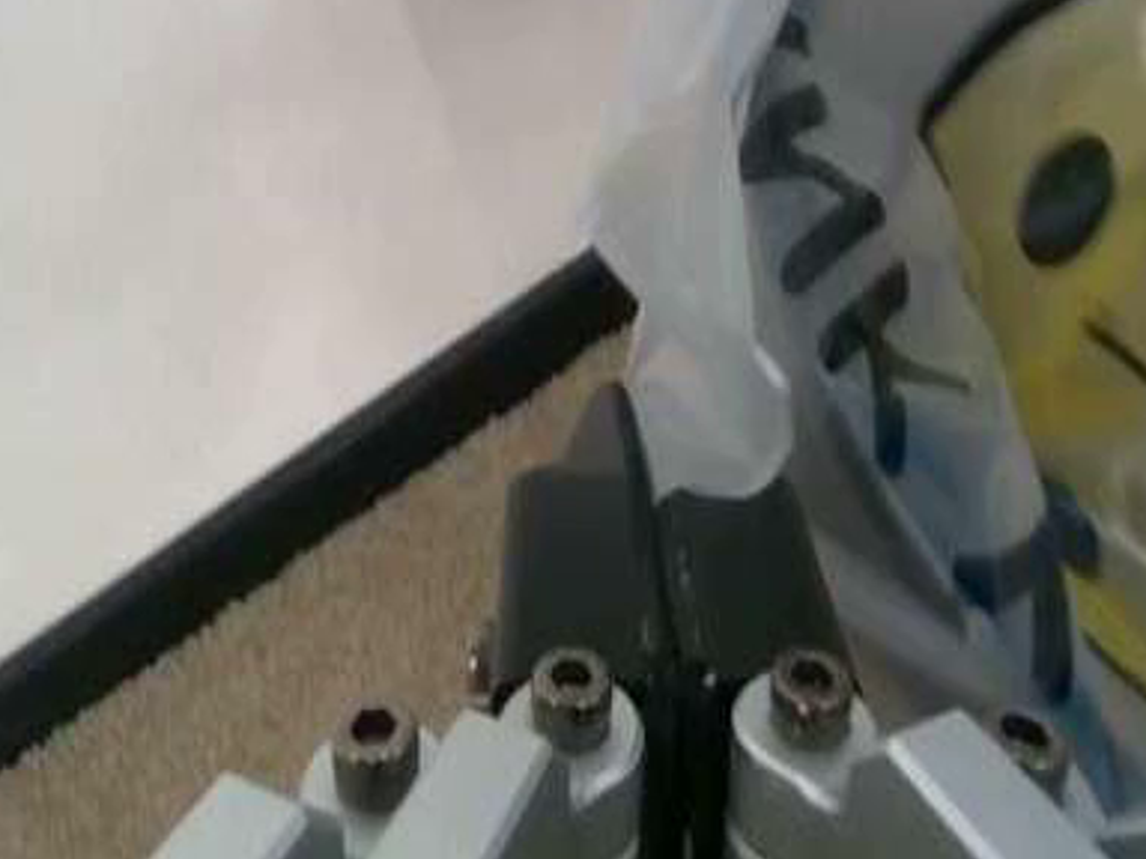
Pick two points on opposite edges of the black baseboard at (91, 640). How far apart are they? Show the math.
Physical size ≈ 4.0 cm
Edge pixels: (72, 612), (119, 681)
Size in the image = √((119 − 72)² + (681 − 612)²) = 83 px
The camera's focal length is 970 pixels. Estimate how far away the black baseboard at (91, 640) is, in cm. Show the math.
Distance = focal length × physical size ÷ size in the image = 970 × 4.0 ÷ 83 = 46.7 cm
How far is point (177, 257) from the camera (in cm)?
39.6
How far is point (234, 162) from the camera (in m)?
0.387
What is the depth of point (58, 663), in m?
0.472
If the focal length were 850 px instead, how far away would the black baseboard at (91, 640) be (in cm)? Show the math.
Distance = focal length × physical size ÷ size in the image = 850 × 4.0 ÷ 83 = 41.0 cm
